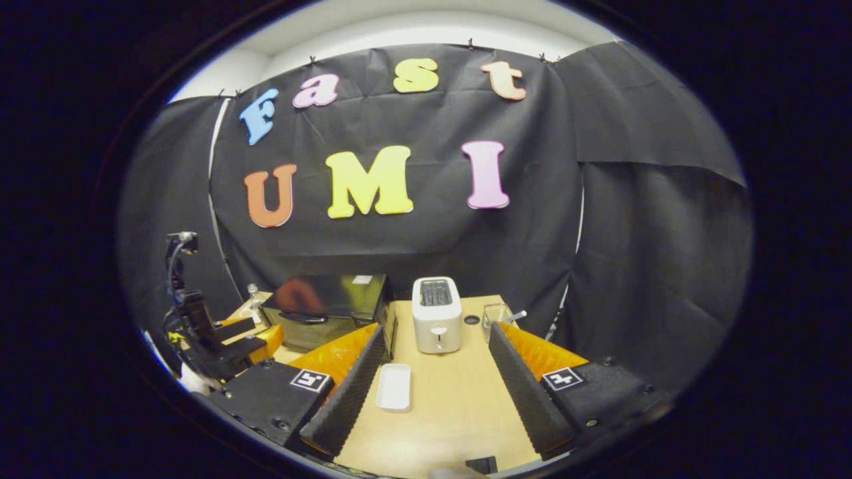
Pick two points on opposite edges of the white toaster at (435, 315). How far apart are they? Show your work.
Real size ≈ 11.5 cm
Opposite edges: (413, 316), (462, 314)
Size in the image = √((462 − 413)² + (316 − 314)²) = 49 px
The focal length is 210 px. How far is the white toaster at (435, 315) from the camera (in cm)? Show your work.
Depth = focal length × real size ÷ size in the image = 210 × 11.5 ÷ 49 = 49.3 cm
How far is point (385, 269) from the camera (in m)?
0.87
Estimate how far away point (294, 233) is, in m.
0.83
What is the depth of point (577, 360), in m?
0.07
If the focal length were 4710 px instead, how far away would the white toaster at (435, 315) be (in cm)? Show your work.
Depth = focal length × real size ÷ size in the image = 4710 × 11.5 ÷ 49 = 1105.4 cm
